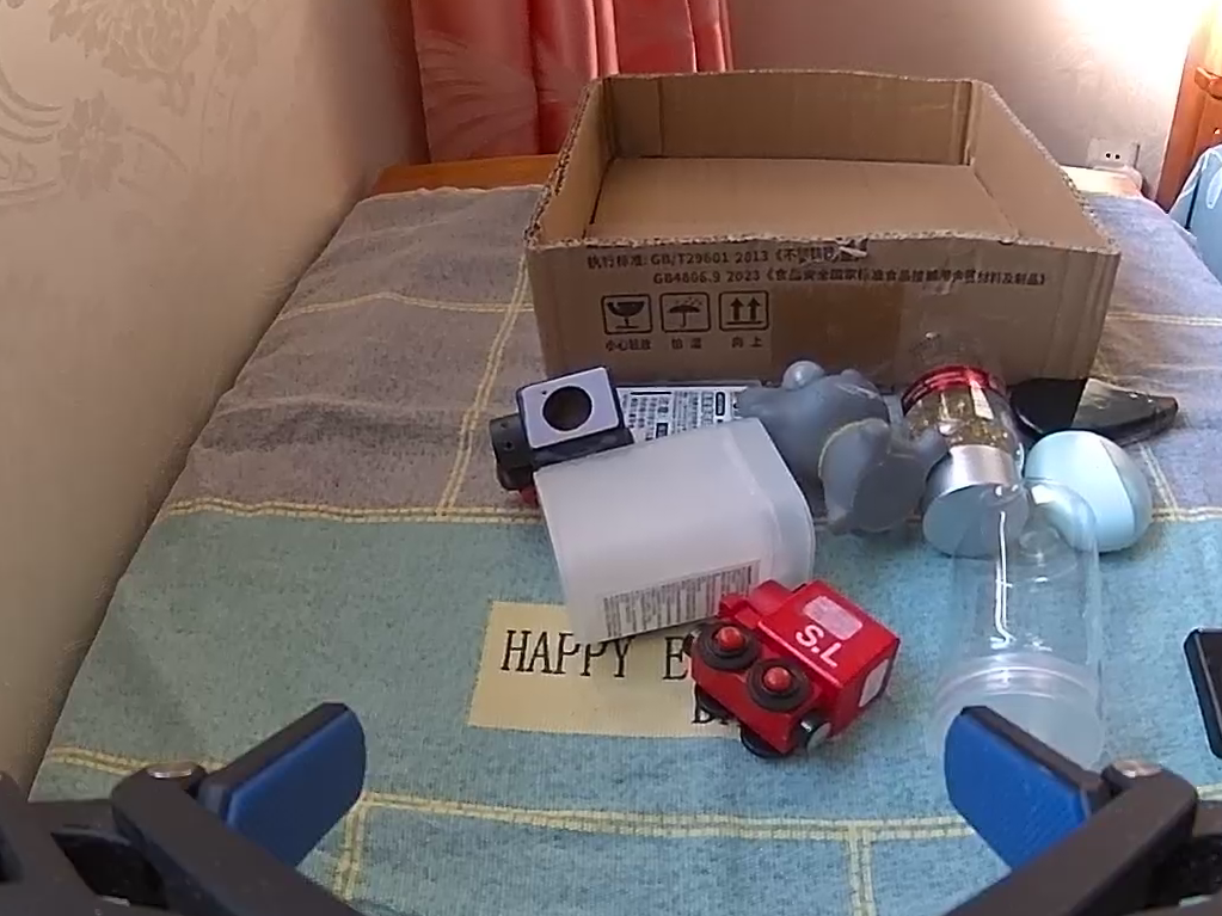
[request] If this image had been mistakenly mirrored left-to-right, on which side of the small black-and-white cube at [564, 417] would the red toy train appear, right or left?
[reply] left
[request] To move the view from the red toy train over to the small black-and-white cube at [564, 417], should the frame pan right or left?
[reply] left
[request] To slide the pale blue egg-shaped case at [1084, 489] toward the centre of the photo, which side of it should you push on, left or right?
[reply] right
[request] Turning the camera which way, left or right, would succeed in moving the open cardboard box at [821, 283] toward the centre of the frame?
[reply] right
[request] If we cropped this photo down to only its right half, would the pale blue egg-shaped case at [1084, 489] still be in it?
[reply] yes
